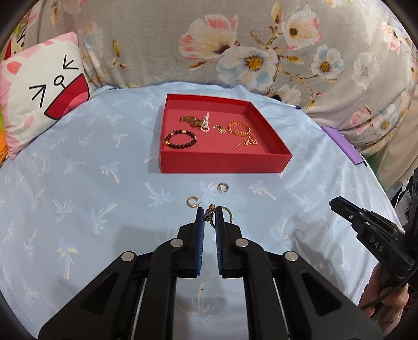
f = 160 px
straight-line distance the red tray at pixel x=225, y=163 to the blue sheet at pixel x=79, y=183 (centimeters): 25.5
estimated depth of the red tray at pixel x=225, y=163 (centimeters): 26.4
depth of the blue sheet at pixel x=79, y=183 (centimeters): 20.4
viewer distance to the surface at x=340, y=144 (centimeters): 52.4
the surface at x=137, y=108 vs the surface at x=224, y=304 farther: surface at x=137, y=108
